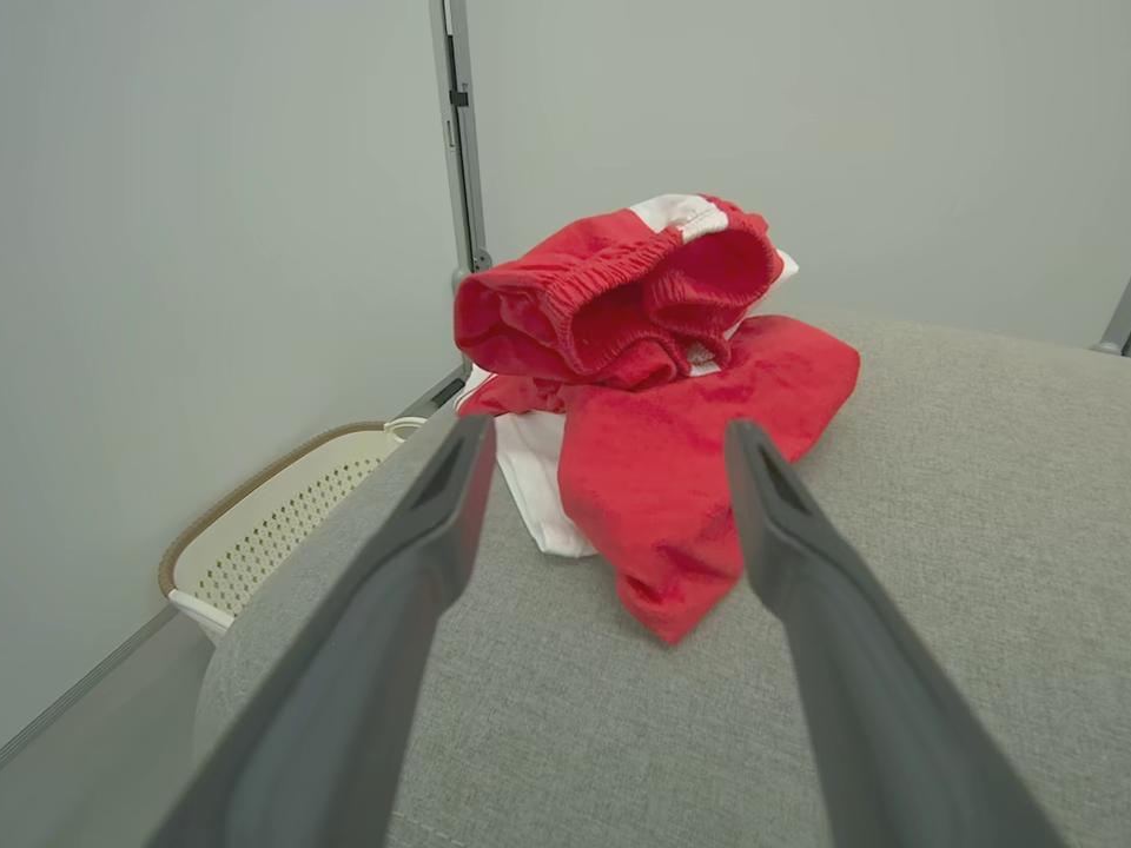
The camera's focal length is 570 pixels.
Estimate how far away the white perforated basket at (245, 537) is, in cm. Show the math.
Real span ≈ 26.6 cm
Endpoints: (179, 608), (353, 424)
Span in the image = √((353 − 179)² + (608 − 424)²) = 253 px
Distance from the camera = focal length × real span / span in the image = 570 × 26.6 / 253 = 59.9 cm
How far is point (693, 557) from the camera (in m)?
0.236
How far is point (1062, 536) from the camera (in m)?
0.272
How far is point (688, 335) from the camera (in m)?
0.304
